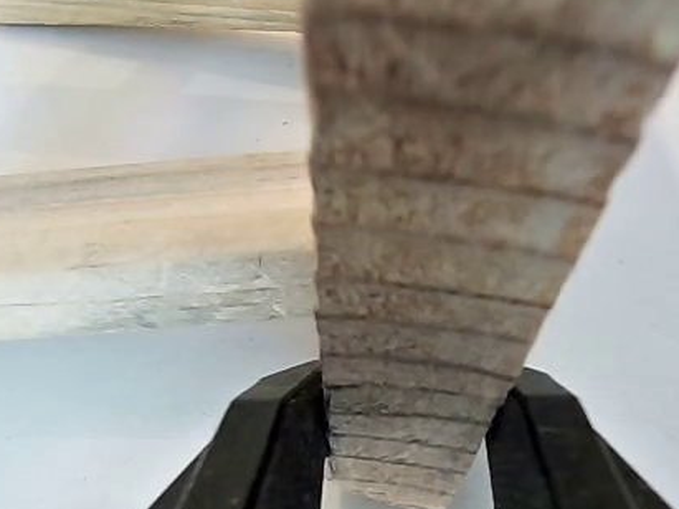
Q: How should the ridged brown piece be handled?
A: Keep a steady, gentle grip on its sides so it doesn't slip or get crushed.
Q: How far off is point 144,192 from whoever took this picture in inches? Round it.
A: about 5 in
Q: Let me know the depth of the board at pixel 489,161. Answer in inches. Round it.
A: about 2 in
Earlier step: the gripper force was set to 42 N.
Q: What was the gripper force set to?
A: 42 N
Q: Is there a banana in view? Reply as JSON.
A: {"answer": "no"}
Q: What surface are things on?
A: a plain, whitish surface
